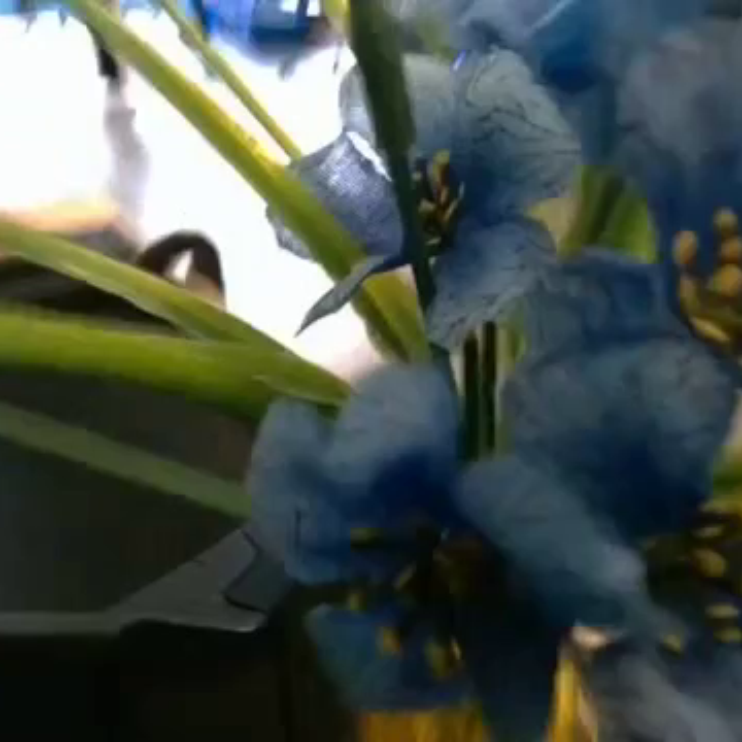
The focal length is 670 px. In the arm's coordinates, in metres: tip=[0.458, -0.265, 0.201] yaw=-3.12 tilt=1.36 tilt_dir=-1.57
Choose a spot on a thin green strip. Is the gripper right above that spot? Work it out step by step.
Thin green strip: at (34, 431)
Going straight down, the gripper lands: below the image
Gap right in the image ≈ -0.231 m
Gap up in the image ≈ 0.220 m
Image right, in the arm's axes = (cos(yaw), sin(yaw)) = (cos(-3.12), sin(-3.12)) = (-1.000, -0.022)
Image up, in the arm's axes = (-sin(yaw), cos(yaw)) = (0.022, -1.000)
Move = gap right × image right + gap up × image up = -0.231 × (-1.000, -0.022) + 0.220 × (0.022, -1.000) = (0.236, -0.215) m
New position = tip + move = (0.458, -0.265) + (0.236, -0.215) = (0.694, -0.480) m
Length of the move = √(0.236² + (-0.215)²) = 0.319 m
Lined up (within 0.02 m)? 0.319 ≥ 0.02, so no
